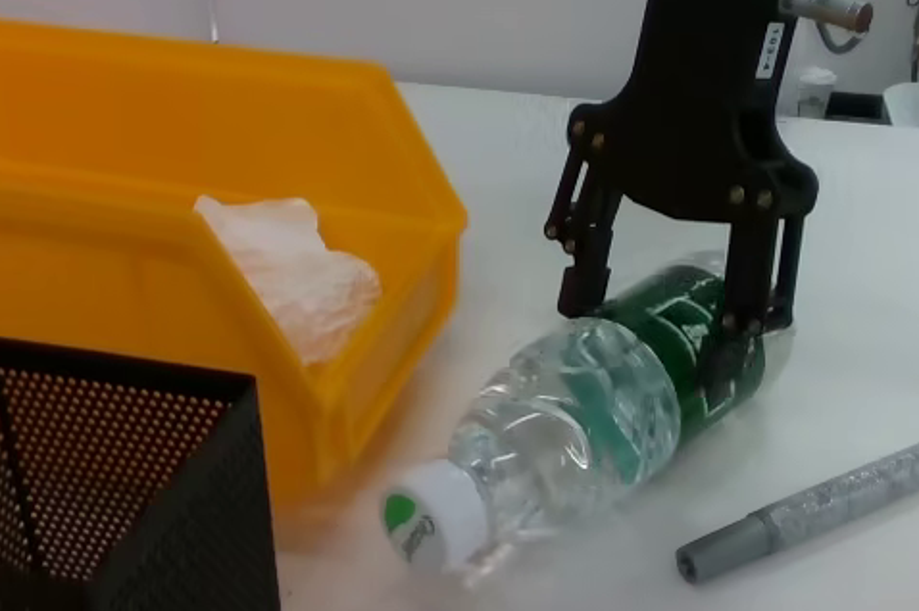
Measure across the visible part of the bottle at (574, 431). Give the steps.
Actual span ≈ 5.7 cm
Opposite edges: (526, 347), (615, 502)
Span in pixels = √((615 - 526)² + (502 - 347)²) = 179 px
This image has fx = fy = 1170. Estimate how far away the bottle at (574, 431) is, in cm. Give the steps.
Distance from the camera = focal length · actual span / span in pixels = 1170 · 5.7 / 179 = 37.3 cm
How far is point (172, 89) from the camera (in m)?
0.464
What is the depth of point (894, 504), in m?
0.415
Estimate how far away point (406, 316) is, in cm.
41.9
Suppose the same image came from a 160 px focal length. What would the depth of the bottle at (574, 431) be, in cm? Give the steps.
Distance from the camera = focal length · actual span / span in pixels = 160 · 5.7 / 179 = 5.1 cm
